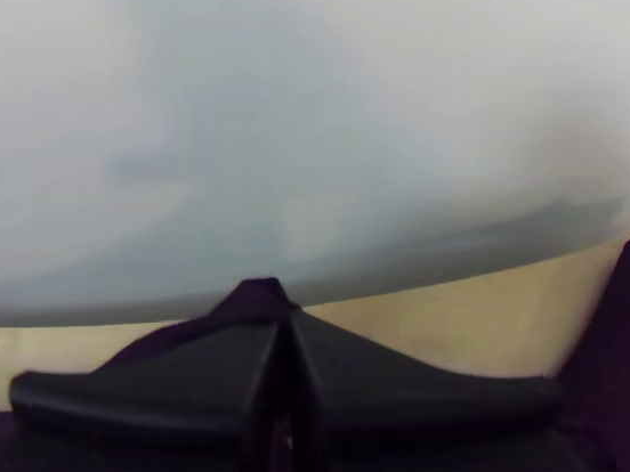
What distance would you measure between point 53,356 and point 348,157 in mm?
240

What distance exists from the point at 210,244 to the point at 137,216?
5.5 centimetres

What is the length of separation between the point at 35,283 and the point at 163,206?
142mm

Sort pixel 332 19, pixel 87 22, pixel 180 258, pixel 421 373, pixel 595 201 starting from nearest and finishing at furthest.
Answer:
pixel 421 373
pixel 87 22
pixel 332 19
pixel 180 258
pixel 595 201

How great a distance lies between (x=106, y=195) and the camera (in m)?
0.202

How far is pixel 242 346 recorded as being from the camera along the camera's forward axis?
6.7 centimetres

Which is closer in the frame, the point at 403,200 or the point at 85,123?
the point at 85,123

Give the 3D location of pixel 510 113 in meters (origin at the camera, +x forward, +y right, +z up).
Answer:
(0.219, 0.126, 0.076)

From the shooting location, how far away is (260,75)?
0.168 meters

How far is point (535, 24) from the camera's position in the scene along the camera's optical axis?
167 mm

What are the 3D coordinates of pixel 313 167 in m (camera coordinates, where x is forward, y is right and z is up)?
(0.223, -0.001, 0.039)

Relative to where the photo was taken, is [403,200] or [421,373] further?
[403,200]

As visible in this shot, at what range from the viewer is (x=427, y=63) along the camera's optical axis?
18.0cm

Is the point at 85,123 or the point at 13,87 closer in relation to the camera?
the point at 13,87

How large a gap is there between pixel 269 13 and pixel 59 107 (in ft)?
0.355

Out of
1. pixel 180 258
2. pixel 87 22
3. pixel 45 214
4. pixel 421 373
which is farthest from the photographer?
pixel 180 258

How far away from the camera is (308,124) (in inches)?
7.78

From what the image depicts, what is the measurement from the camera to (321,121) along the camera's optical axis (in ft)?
0.646

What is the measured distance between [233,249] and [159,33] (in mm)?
159

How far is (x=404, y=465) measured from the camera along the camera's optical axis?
0.037 m

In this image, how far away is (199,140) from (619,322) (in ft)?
0.897

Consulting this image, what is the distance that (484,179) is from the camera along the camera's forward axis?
26.7cm

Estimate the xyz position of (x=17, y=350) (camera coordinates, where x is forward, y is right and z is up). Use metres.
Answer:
(0.220, -0.218, -0.089)
